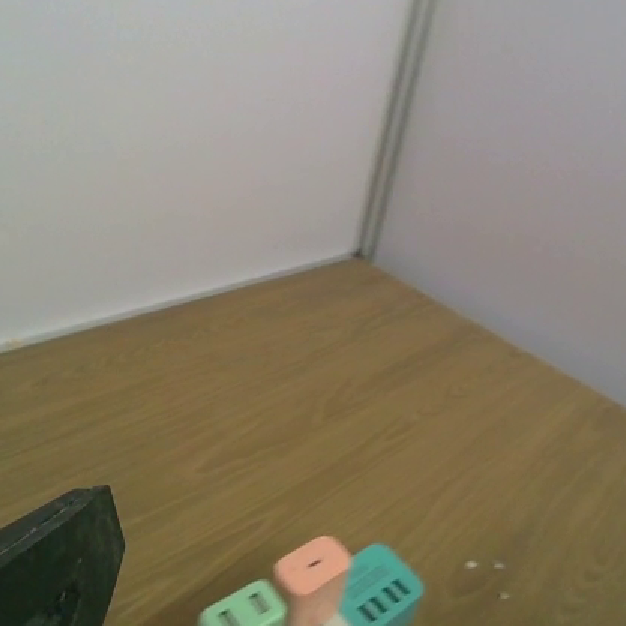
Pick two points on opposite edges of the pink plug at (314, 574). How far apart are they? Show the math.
Actual size ≈ 4.9 cm
Edges: (307, 544), (325, 622)
Size in pixels = √((325 − 307)² + (622 − 544)²) = 80 px
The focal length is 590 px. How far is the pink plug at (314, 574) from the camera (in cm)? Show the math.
Distance from the camera = focal length × actual size / size in pixels = 590 × 4.9 / 80 = 36.1 cm
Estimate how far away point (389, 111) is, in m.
0.854
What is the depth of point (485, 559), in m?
0.460
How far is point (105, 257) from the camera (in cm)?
61.1
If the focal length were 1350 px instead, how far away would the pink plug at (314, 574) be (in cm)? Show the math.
Distance from the camera = focal length × actual size / size in pixels = 1350 × 4.9 / 80 = 82.7 cm
